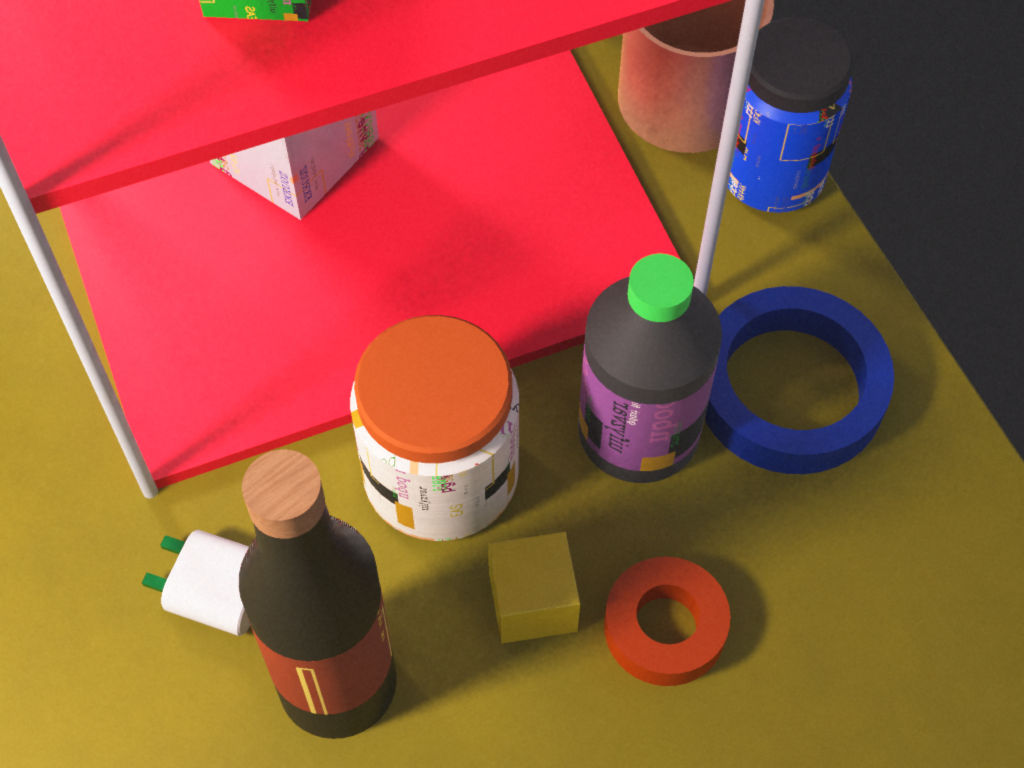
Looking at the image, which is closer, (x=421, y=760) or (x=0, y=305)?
(x=421, y=760)

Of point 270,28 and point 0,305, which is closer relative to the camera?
point 270,28

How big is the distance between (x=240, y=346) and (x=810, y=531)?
32.8 cm

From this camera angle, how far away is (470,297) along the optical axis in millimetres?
924

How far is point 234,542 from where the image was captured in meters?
0.842

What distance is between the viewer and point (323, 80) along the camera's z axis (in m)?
0.672

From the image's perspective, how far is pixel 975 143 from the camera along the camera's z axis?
2.141 meters

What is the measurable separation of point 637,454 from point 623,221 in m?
0.165

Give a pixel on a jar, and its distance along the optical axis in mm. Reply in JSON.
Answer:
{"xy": [436, 427], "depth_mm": 778}

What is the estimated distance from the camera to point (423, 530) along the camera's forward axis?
0.846 meters

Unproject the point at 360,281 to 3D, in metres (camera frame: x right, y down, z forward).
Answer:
(-0.086, -0.058, 0.929)

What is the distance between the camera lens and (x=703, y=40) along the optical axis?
3.329 ft

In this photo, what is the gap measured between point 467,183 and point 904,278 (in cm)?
119.5

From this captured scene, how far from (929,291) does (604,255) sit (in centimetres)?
118.8

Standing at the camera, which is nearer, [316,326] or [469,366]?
[469,366]

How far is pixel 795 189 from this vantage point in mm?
939

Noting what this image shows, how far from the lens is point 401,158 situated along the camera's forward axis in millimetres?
971

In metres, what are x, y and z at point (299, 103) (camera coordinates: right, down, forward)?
(-0.087, -0.114, 0.666)
